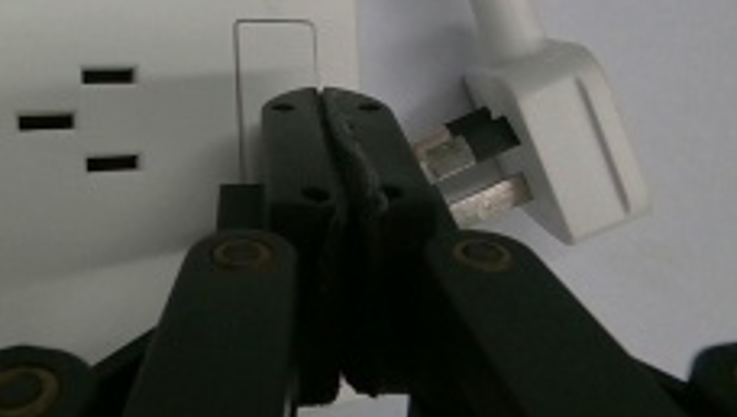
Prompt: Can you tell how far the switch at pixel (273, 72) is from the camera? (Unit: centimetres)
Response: 11 cm

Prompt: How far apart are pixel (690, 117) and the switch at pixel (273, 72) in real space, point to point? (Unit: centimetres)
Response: 13 cm

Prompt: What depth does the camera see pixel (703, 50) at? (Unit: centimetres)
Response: 20 cm

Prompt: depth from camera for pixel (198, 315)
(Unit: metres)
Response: 0.06 m

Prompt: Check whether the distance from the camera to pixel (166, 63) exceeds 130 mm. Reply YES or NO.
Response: NO

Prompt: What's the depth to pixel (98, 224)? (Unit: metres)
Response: 0.10 m

